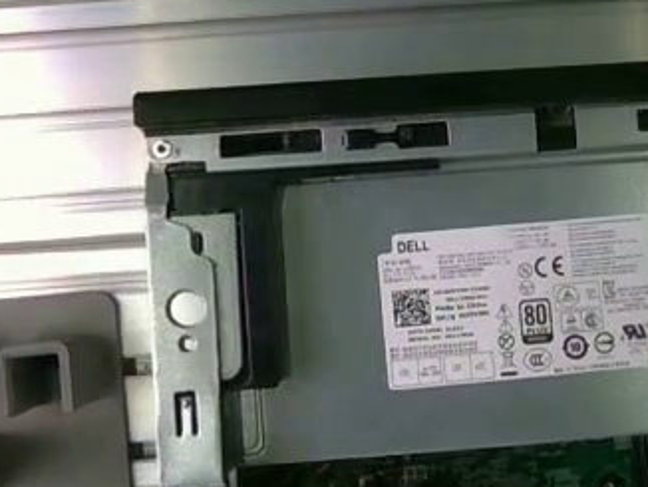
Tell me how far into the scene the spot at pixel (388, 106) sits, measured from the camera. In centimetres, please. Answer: 20.5
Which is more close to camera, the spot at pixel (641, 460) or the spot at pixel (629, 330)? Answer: spot at pixel (629, 330)
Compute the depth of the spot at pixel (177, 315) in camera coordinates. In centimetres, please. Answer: 20.4
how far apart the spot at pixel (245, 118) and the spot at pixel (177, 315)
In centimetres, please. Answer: 5.4
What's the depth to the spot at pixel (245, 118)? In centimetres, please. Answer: 20.6
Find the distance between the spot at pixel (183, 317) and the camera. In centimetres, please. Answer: 20.4
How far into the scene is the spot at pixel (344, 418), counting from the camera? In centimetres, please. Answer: 21.6
